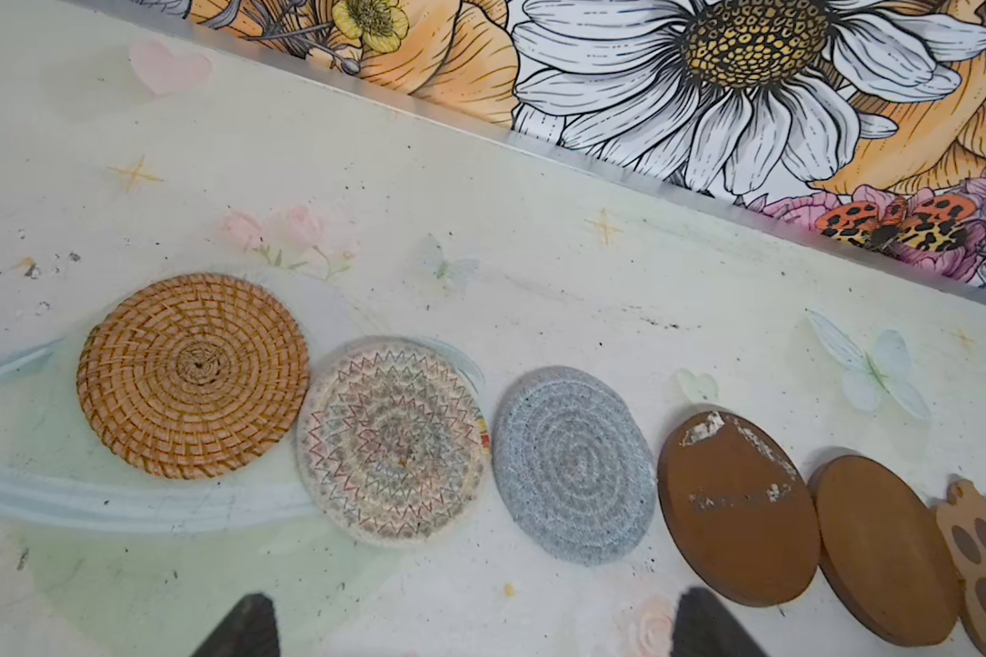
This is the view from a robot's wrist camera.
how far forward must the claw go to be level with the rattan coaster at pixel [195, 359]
Around 20.8 centimeters forward.
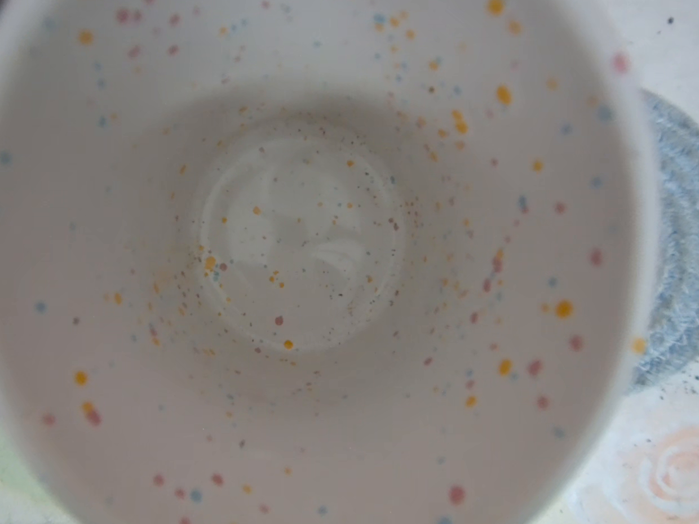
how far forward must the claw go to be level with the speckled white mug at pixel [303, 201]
Around 7.0 centimeters forward.
